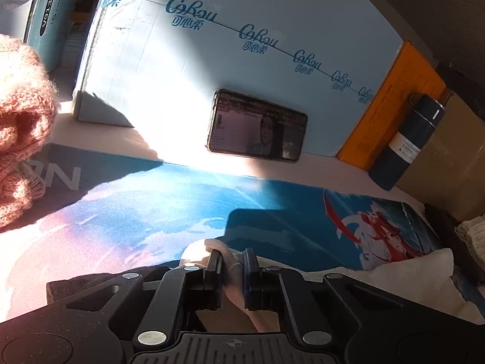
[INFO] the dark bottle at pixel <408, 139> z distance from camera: 49.1 cm
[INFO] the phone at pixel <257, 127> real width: 7.6 cm
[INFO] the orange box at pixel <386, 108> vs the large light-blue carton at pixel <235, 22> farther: The orange box
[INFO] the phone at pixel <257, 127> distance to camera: 35.4 cm
